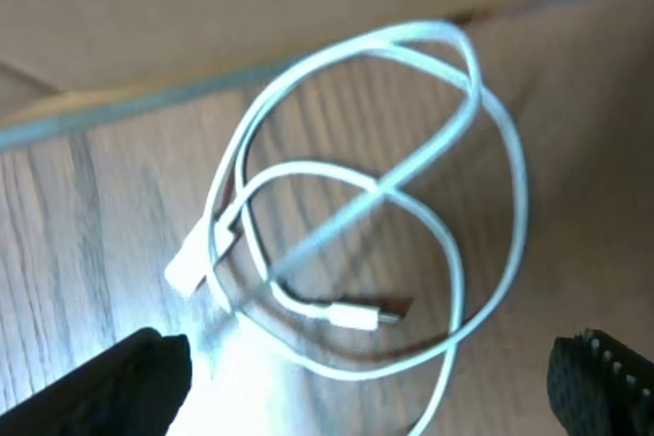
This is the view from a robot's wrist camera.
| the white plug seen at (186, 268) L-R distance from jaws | Left 6.8 centimetres |
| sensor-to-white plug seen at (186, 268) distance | 19.3 centimetres |
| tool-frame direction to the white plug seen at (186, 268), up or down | Down |
